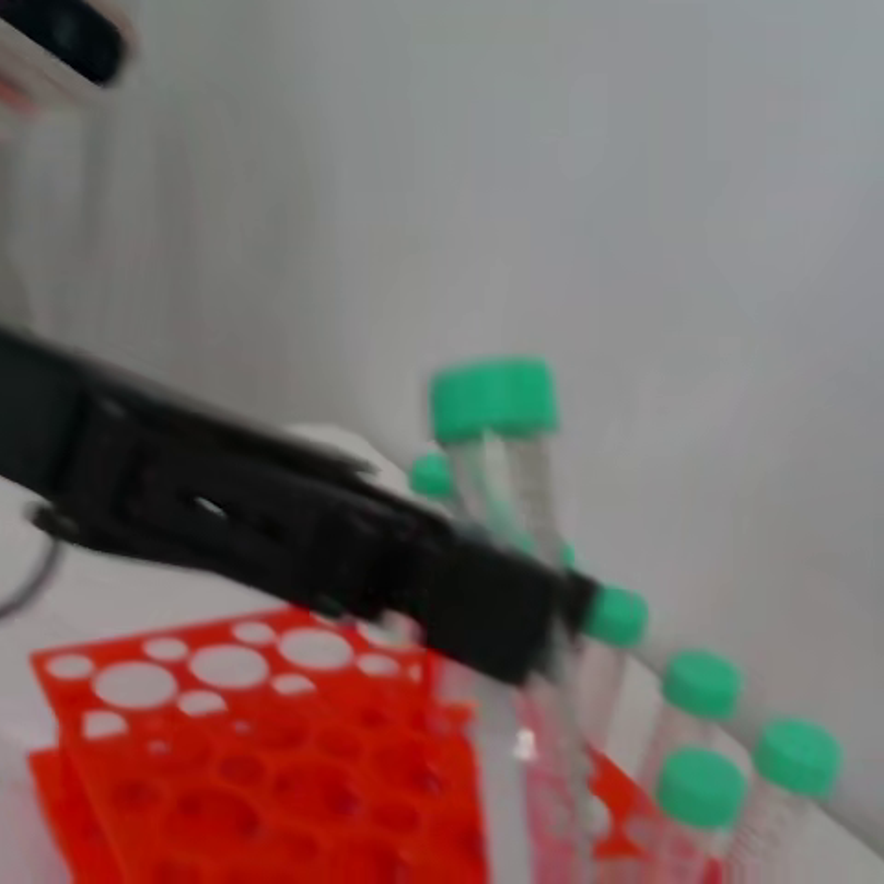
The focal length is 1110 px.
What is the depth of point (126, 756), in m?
0.356
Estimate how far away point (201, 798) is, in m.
0.343
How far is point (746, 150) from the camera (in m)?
0.470
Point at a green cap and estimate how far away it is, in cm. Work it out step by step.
Location: (798, 754)
Edge pixels: (787, 791), (810, 722)
Size in pixels = √((810 - 787)² + (791 - 722)²) = 73 px
Real size ≈ 2.0 cm
Depth = focal length · real size / size in pixels = 1110 · 2.0 / 73 = 30.4 cm
